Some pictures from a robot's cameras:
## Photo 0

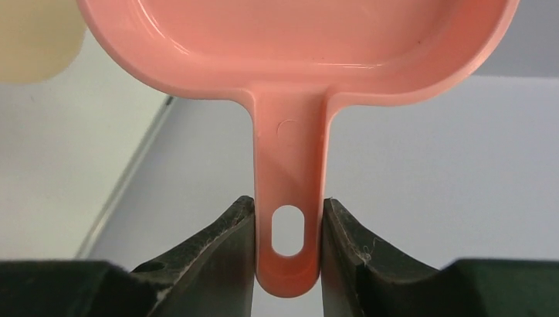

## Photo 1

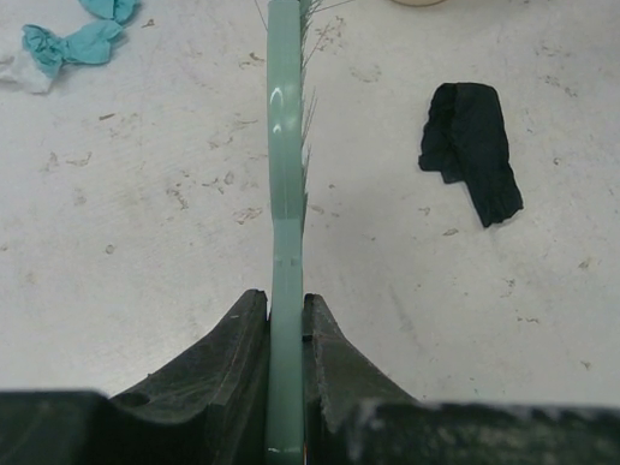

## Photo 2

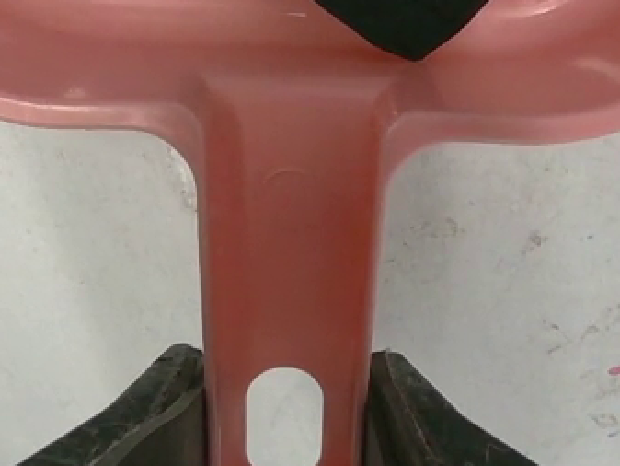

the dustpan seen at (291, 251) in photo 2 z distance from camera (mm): 119
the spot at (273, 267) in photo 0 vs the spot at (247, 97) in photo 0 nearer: spot at (247, 97) in photo 0
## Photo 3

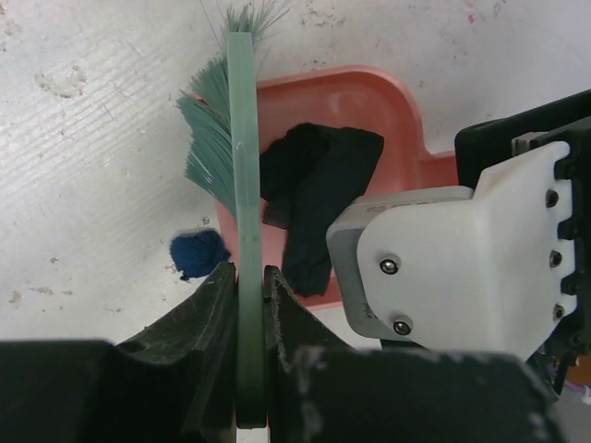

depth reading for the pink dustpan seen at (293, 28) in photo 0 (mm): 125
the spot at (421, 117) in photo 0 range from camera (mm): 518
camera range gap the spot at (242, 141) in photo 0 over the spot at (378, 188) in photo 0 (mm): 129
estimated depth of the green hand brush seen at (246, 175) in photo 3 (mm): 121
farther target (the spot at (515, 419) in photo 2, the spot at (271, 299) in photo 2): spot at (515, 419) in photo 2
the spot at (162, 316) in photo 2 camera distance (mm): 207
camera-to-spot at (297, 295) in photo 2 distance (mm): 121
